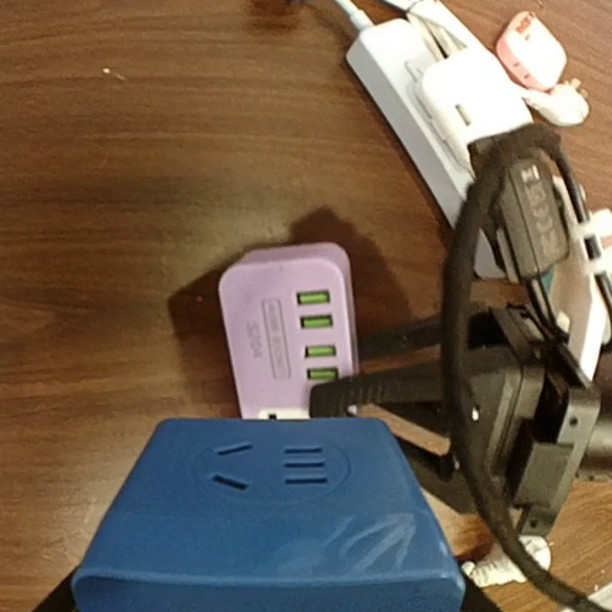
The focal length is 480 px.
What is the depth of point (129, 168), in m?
0.24
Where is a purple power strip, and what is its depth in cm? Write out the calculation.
Position in the image: (284, 296)
Endpoints: (228, 339), (353, 326)
Apparent size = √((353 − 228)² + (339 − 326)²) = 126 px
True size ≈ 5.0 cm
Distance from the camera = focal length × true size ÷ apparent size = 480 × 5.0 ÷ 126 = 19.0 cm
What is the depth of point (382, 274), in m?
0.27
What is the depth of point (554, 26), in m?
0.33
